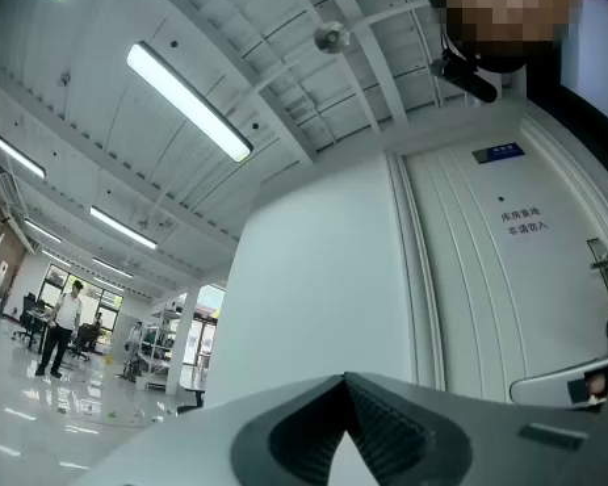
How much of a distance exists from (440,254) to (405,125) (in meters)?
1.22

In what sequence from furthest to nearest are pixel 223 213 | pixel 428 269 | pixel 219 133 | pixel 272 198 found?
1. pixel 223 213
2. pixel 272 198
3. pixel 219 133
4. pixel 428 269

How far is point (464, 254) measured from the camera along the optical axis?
66.2 centimetres

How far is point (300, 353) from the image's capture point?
2.905 ft

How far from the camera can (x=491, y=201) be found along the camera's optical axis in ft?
2.25

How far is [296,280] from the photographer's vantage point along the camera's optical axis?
1175 mm

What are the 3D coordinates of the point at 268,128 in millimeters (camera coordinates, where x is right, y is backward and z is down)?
(-364, -1848, -1101)

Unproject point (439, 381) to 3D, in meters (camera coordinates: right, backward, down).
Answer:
(0.443, -0.464, 0.463)

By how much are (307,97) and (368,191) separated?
41.48 inches

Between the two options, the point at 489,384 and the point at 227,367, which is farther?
the point at 227,367

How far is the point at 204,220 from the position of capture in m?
3.13

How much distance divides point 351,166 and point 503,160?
3.367ft

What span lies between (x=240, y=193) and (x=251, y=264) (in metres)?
1.36

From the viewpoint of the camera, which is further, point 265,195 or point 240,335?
point 265,195

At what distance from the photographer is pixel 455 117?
1108mm

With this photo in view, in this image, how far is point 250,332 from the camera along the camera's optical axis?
47.25 inches

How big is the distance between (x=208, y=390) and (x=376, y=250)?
1528 millimetres

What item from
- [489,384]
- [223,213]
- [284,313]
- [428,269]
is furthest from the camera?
[223,213]

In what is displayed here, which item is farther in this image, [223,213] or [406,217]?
[223,213]

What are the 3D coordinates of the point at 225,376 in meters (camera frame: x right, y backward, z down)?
(-0.571, -1.151, 0.869)

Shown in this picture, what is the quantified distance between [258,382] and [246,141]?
167.6 cm

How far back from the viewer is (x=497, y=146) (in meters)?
0.80

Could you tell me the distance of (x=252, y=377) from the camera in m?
1.00
